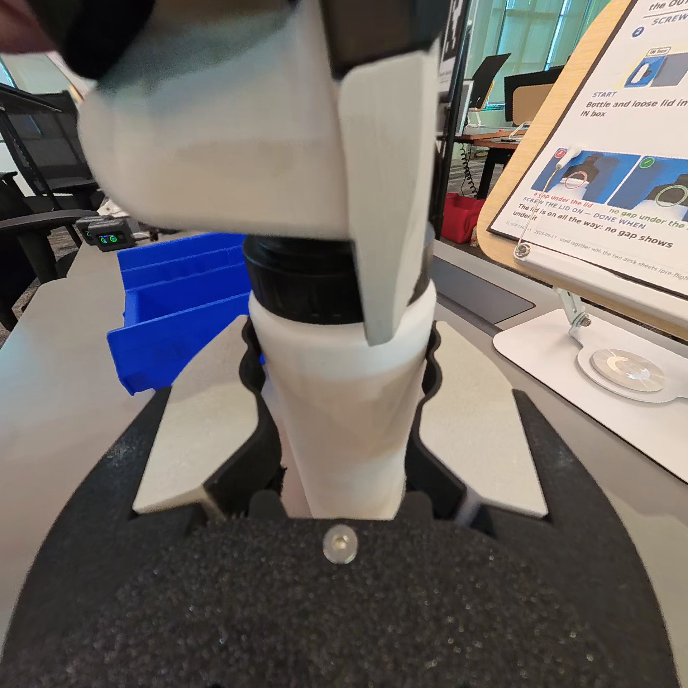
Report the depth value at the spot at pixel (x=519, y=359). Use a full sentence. The spot at pixel (x=519, y=359) is at a depth of 334 mm.
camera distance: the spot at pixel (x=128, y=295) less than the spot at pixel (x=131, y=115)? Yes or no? no
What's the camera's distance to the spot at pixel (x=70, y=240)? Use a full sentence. From the look of it, the spot at pixel (x=70, y=240) is 2563 mm from the camera.
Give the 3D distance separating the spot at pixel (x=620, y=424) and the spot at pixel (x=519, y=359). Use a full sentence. The 3D distance between the spot at pixel (x=620, y=424) and the spot at pixel (x=519, y=359) comes to 102 mm.
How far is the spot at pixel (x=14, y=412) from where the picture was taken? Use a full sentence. The range from the camera to the spot at pixel (x=14, y=412) is 305 mm.
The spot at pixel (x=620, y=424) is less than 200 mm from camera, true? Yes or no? no
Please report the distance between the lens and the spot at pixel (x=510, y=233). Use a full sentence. From the look of it, the spot at pixel (x=510, y=233) is 275 mm from the camera.
